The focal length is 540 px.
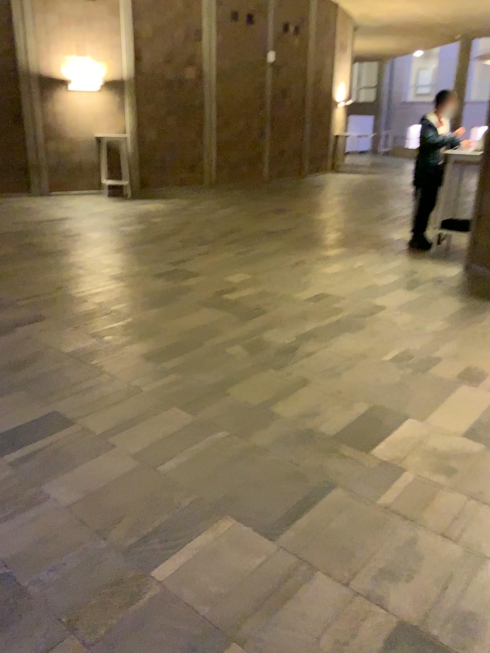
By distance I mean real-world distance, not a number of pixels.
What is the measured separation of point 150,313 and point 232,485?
7.24 feet

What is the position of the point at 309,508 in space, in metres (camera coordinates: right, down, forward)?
(0.26, 0.73, 2.18)

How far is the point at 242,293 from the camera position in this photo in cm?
478

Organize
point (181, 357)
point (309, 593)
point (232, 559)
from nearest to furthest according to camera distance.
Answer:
point (309, 593), point (232, 559), point (181, 357)

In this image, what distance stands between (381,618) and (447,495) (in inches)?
29.0

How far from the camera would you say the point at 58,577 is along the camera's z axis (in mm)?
1821

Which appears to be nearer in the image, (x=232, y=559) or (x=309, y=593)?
(x=309, y=593)

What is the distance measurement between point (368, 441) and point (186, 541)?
106 centimetres

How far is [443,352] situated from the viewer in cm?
367

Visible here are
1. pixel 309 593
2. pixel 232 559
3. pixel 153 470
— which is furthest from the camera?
pixel 153 470

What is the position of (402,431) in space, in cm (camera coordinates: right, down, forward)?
(78, 52, 273)

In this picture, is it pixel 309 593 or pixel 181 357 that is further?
pixel 181 357

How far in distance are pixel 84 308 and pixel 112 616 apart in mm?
2986

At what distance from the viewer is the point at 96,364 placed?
3386mm

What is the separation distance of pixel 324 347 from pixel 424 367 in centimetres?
66

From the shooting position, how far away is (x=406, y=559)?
6.35ft

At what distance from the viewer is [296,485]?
2.32m

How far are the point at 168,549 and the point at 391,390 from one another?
1678 millimetres

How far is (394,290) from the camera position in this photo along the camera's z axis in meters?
4.96

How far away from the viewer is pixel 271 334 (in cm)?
391

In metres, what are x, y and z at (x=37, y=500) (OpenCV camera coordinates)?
(-0.83, 0.70, 2.18)

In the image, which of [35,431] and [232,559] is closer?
[232,559]

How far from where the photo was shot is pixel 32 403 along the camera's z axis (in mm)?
2915
